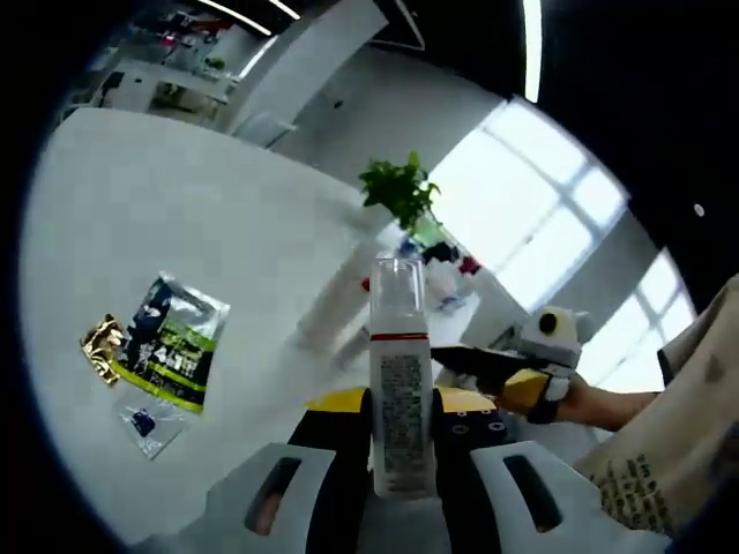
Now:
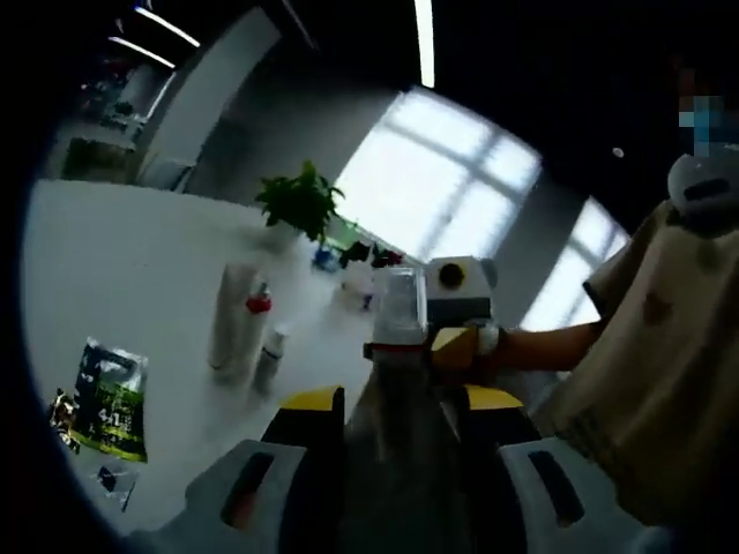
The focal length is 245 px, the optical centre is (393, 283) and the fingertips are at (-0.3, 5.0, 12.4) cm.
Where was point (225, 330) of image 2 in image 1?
[334, 303]
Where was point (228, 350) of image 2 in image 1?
[325, 320]
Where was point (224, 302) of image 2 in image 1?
[342, 276]
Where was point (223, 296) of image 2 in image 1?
[344, 270]
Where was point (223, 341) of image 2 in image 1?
[327, 312]
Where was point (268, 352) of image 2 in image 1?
[367, 332]
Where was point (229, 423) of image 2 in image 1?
[302, 390]
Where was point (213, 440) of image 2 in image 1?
[285, 405]
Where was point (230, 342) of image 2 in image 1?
[330, 313]
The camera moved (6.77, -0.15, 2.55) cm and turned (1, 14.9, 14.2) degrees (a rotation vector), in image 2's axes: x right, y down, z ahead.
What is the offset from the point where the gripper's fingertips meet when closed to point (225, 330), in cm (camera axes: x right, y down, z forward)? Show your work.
Same point in image 1: (334, 303)
Lens distortion: too large to triangulate
Depth by eye ≈ 25.1 cm
Right of the camera ≈ -21.1 cm
Down from the camera ≈ 5.9 cm
From the fingertips = (right, down, depth) - fingertips = (-21.1, 5.9, 25.1) - (-0.3, 5.0, 12.4) = (-20.8, 0.9, 12.7) cm
Would the fingertips close on that exact spot? no
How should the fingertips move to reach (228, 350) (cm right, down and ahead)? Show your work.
Same point in image 1: (325, 320)
Lens distortion: too large to triangulate
Depth by eye ≈ 26.7 cm
Right of the camera ≈ -22.4 cm
Down from the camera ≈ 9.0 cm
From the fingertips = (right, down, depth) - fingertips = (-22.4, 9.0, 26.7) - (-0.3, 5.0, 12.4) = (-22.1, 4.0, 14.3) cm
Would the fingertips close on that exact spot? no
